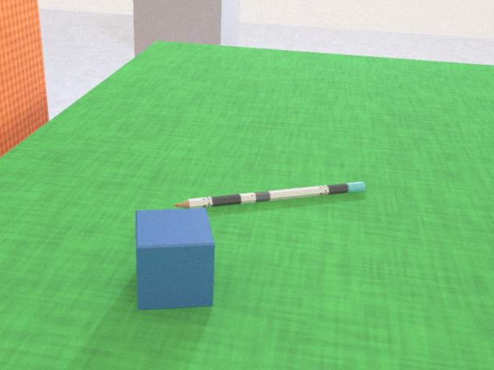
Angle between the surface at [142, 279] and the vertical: 0°
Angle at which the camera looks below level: 25°
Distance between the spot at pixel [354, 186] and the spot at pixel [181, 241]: 19.5 centimeters
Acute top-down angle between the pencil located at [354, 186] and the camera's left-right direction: 18°
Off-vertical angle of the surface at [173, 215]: 90°
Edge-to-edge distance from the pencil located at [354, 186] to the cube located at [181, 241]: 7.2 centimeters
